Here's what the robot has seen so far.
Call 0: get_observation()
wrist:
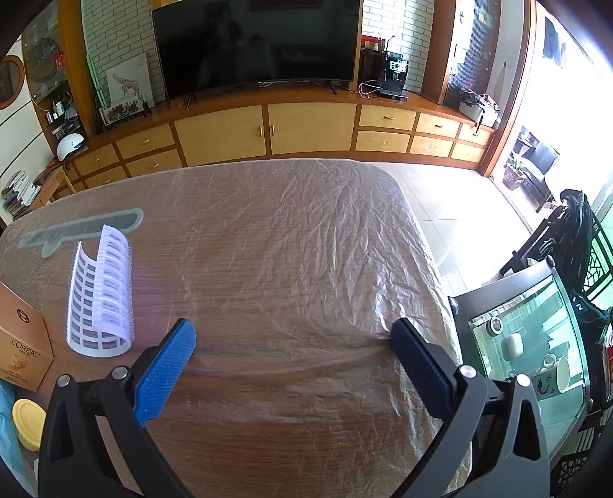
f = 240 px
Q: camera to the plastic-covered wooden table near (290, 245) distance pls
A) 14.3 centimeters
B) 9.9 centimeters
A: A
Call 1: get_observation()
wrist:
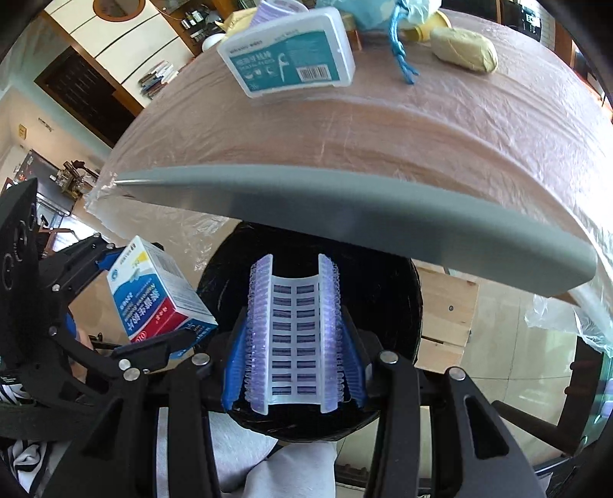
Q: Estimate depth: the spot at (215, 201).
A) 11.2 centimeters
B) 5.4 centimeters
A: A
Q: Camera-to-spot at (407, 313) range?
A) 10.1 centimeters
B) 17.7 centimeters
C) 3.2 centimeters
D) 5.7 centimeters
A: B
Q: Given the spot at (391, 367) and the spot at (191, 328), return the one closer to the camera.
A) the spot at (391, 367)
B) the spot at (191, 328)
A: A
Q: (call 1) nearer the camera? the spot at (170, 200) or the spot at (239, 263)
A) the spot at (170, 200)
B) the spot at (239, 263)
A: A
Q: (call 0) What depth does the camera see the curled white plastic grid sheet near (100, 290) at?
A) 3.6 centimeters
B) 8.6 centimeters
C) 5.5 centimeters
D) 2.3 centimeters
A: B
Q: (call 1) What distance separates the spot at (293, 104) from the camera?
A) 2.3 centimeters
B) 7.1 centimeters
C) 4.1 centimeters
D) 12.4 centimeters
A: D
